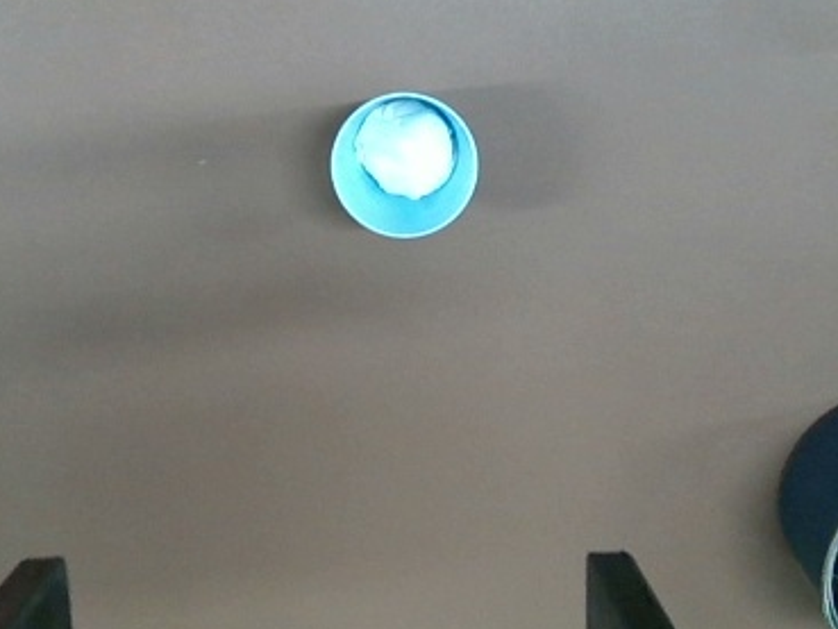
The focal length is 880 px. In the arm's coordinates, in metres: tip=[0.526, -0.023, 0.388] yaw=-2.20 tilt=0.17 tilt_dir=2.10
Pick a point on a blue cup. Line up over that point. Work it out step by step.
Blue cup: pixel (400, 219)
Spot straight below the gripper: (406, 178)
Error right in the picture: about -0.004 m
Error up in the picture: about -0.022 m
Picture right, in the arm's axes = (cos(yaw), sin(yaw)) = (cos(-2.20), sin(-2.20)) = (-0.589, -0.808)
Picture up, in the arm's axes = (-sin(yaw), cos(yaw)) = (0.808, -0.589)
Move = error right * picture right + error up * picture up = -0.004 * (-0.589, -0.808) + (-0.022) * (0.808, -0.589) = (-0.015, 0.016) m
Goal = tip + move = (0.526, -0.023) + (-0.015, 0.016) = (0.511, -0.007) m
Length of the move = sqrt((-0.015)^2 + 0.016^2) = 0.022 m
Lined up to begin with (within 0.02 m)? 0.022 >= 0.02, so no
